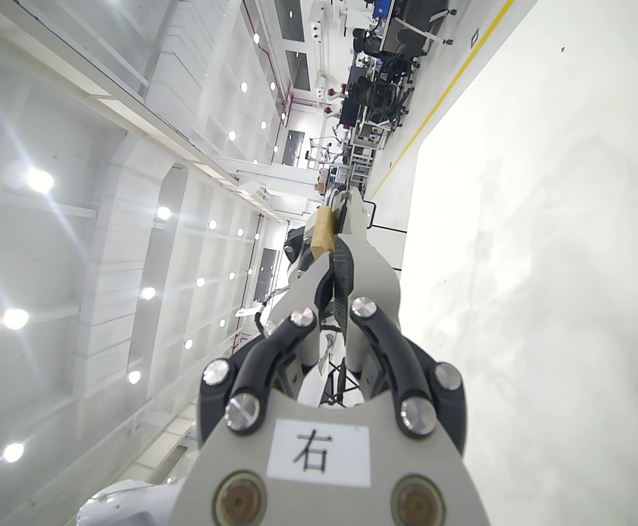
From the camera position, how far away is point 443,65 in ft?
8.166

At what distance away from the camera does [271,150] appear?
6420 millimetres

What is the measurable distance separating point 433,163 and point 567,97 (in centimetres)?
30.6

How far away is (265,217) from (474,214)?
6.746m

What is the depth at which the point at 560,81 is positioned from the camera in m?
0.202

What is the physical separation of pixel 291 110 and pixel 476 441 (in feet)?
23.965

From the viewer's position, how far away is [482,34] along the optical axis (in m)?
1.691

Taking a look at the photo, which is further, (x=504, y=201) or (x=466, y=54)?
(x=466, y=54)

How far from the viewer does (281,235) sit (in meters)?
6.692

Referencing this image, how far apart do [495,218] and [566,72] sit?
15.3cm

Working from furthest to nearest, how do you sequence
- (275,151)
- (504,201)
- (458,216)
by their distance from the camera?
(275,151), (458,216), (504,201)

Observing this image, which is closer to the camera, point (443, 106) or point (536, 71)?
point (536, 71)

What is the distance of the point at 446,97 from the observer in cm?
230.6

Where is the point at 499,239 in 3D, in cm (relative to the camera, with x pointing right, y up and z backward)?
(21.0, 1.0, -26.8)

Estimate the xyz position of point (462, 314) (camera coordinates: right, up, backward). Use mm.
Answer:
(196, -90, -315)

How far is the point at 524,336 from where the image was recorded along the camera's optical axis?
21.0 cm

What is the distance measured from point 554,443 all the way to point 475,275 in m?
0.187

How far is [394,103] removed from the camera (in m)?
3.908

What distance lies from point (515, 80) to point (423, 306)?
1.181 feet

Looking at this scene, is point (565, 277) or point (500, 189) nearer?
point (565, 277)

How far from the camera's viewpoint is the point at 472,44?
1.849 m

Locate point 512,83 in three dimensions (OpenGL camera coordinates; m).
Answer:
(0.240, 0.203, -0.275)

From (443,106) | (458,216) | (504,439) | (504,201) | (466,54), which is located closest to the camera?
(504,439)
